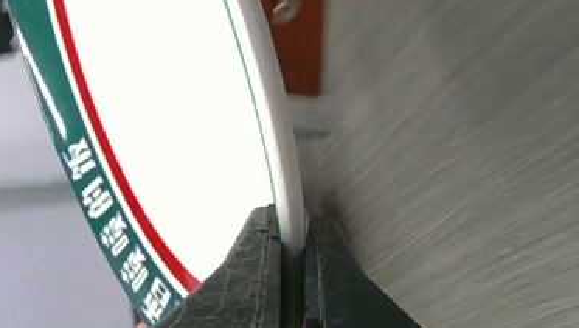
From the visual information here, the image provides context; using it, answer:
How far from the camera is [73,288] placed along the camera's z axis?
0.992 metres

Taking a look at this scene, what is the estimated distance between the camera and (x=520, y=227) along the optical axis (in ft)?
1.049

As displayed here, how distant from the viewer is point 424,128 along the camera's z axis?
0.381 metres

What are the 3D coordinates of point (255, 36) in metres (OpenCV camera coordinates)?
(-0.005, -0.021, 0.109)

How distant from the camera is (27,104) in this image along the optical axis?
80.7 centimetres

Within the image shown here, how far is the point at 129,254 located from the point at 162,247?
2.4 cm

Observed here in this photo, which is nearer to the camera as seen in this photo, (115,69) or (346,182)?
(115,69)

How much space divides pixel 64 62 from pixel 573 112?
0.686 ft

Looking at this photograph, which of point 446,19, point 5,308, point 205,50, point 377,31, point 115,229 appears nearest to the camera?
point 205,50

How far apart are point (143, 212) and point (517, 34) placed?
18.9cm

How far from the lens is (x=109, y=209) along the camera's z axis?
261mm

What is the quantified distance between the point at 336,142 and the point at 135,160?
25.8 centimetres

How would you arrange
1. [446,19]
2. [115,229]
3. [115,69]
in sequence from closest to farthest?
[115,69] → [115,229] → [446,19]

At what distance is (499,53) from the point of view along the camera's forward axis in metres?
0.322

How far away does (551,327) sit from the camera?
0.308 metres

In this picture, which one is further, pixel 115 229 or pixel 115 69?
pixel 115 229

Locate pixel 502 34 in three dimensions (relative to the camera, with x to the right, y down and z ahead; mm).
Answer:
(103, -62, 319)

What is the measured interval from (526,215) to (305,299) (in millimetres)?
249

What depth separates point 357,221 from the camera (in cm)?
46.0

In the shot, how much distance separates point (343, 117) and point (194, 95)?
0.291 meters

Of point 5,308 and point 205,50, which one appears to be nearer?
point 205,50

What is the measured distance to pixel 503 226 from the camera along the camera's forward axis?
0.330m

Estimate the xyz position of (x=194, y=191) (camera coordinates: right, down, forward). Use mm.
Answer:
(-28, 8, 202)
